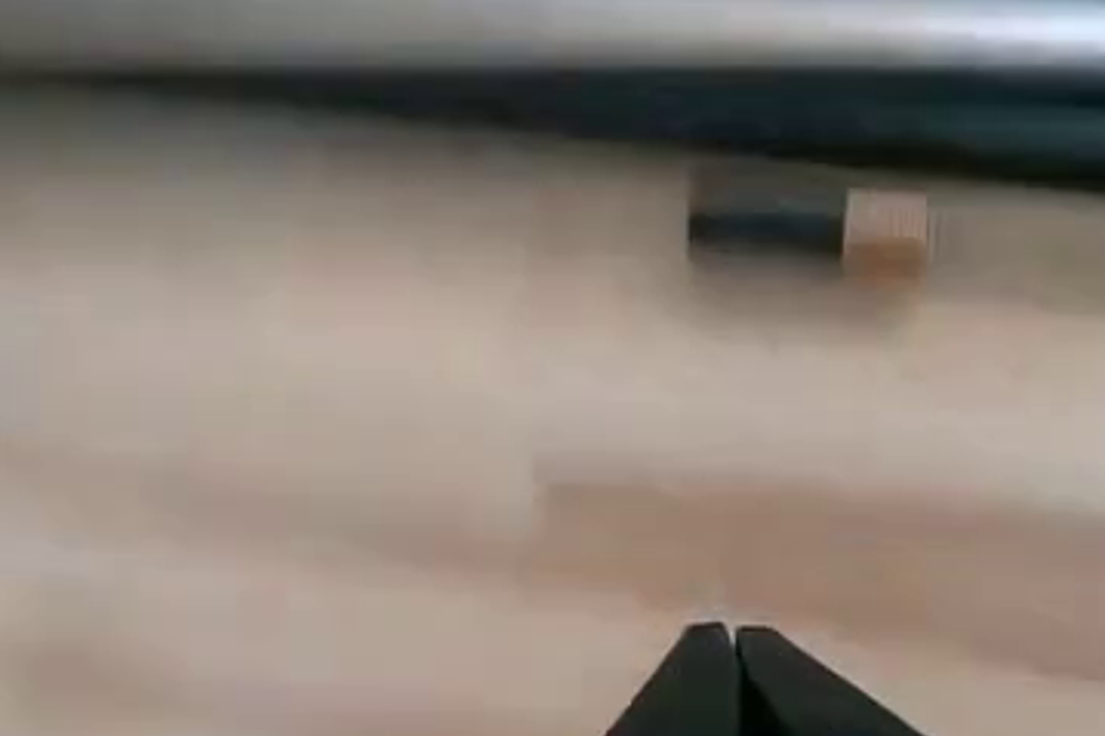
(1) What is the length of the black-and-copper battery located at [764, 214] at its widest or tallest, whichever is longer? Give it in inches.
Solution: 2 inches, roughly.
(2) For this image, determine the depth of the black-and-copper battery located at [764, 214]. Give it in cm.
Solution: I'd say 21 centimetres.
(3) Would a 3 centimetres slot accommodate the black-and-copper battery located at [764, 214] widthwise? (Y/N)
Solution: Y
